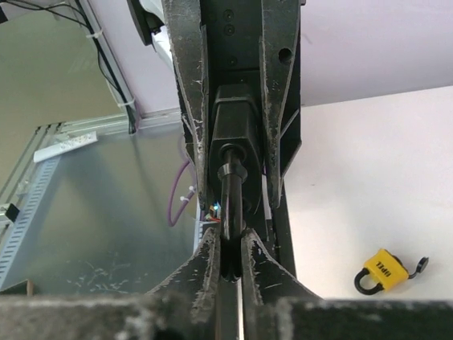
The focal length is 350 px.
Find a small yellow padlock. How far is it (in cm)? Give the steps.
Pixel: (385, 268)
Edge pixels: (380, 249), (397, 284)
Span in pixels = √((397 − 380)² + (284 − 249)²) = 39 px
Actual span ≈ 4.8 cm
Distance from the camera = focal length × actual span ÷ span in pixels = 350 × 4.8 ÷ 39 = 43.1 cm
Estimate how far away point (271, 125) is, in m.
0.177
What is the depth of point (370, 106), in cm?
70.8
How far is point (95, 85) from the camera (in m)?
1.005
